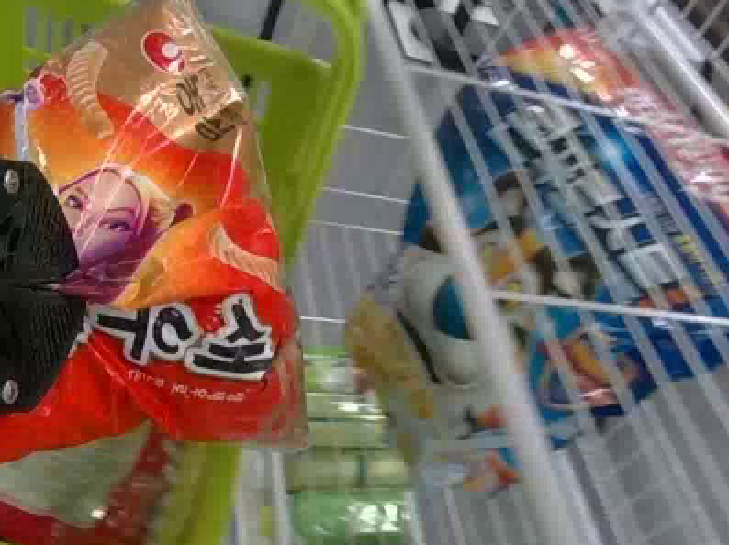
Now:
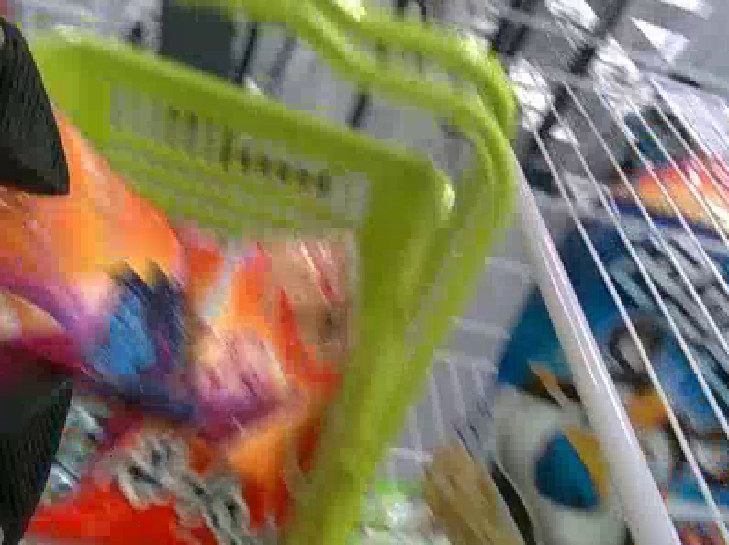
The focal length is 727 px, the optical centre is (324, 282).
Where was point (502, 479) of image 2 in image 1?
[407, 324]
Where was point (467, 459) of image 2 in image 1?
[378, 310]
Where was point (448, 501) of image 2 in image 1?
[365, 347]
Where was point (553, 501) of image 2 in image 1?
[446, 335]
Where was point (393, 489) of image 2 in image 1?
[322, 352]
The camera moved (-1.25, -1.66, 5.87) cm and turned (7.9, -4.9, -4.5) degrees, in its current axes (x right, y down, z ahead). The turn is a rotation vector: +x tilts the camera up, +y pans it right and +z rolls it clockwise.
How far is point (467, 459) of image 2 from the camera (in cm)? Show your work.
Same point in image 1: (378, 310)
Lens distortion: small
With the camera's turn undone = (378, 310) rotated by (-7.9, 4.9, 4.5) degrees = (436, 419)
Disparity in y = 419 - 459 = -40 px
Pixels from centre = 419 - 282 = 137 px
Depth = (focal length * move down - pixels from centre * move ahead) / disparity = (727 * (-1.66) - 137 * 5.87) / (-40) = (-1206.82 - 804.19) / (-40) = -2011.01 / (-40) = 50.3 cm
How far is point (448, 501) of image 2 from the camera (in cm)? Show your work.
Same point in image 1: (365, 347)
Lens distortion: small
With the camera's turn undone = (365, 347) rotated by (-7.9, 4.9, 4.5) degrees = (420, 457)
Disparity in y = 457 - 501 = -44 px
Pixels from centre = 457 - 282 = 175 px
Depth = (focal length * move down - pixels from centre * move ahead) / disparity = (727 * (-1.66) - 175 * 5.87) / (-44) = (-1206.82 - 1027.25) / (-44) = -2234.07 / (-44) = 50.8 cm
